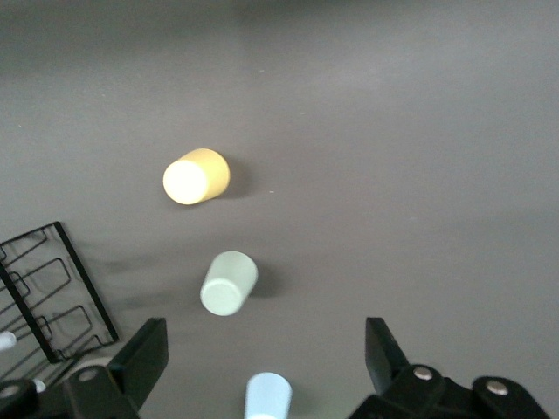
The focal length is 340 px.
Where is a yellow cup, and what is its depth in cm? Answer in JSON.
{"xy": [198, 176], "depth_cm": 42.3}
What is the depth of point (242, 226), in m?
0.524
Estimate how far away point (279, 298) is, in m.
0.551
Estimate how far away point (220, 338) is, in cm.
57.4
